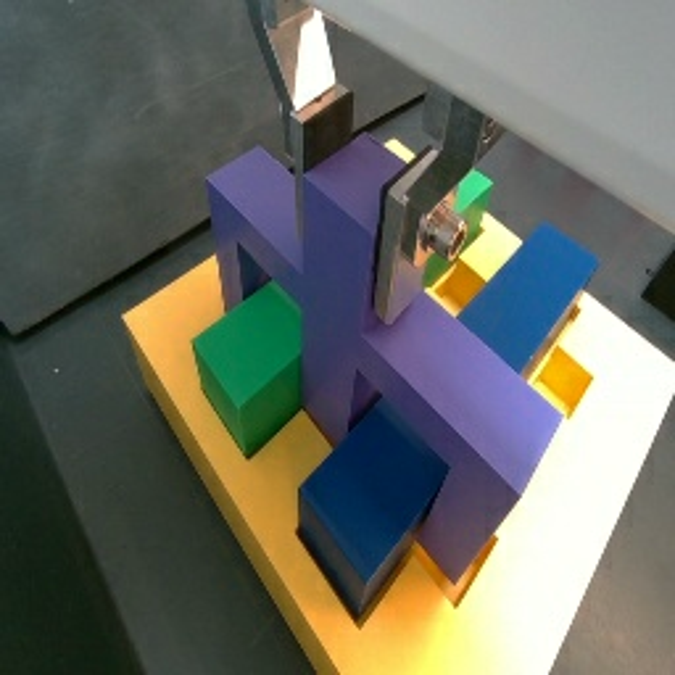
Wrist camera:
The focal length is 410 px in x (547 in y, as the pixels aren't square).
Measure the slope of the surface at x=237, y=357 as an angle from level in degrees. 1 degree
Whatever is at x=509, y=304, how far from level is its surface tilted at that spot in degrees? 2 degrees
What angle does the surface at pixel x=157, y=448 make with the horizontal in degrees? 0 degrees
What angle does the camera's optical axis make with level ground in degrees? 49 degrees
